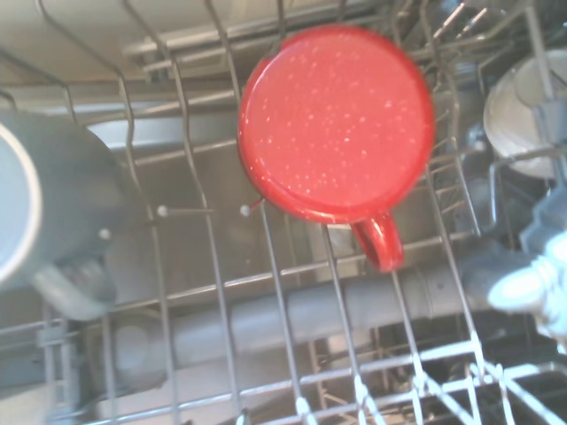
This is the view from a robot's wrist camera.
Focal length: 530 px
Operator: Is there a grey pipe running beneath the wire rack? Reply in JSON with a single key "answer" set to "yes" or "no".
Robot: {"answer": "yes"}
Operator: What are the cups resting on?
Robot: The cups are resting on a wire dishwasher rack.
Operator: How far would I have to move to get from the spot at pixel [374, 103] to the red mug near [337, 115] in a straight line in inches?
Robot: 0.6
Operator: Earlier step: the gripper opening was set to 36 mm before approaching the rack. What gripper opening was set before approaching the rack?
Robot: 36 mm
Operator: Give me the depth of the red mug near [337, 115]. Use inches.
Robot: 8.6
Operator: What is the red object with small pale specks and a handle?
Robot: It is a red mug turned upside down.
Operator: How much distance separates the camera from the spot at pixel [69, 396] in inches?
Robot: 11.4
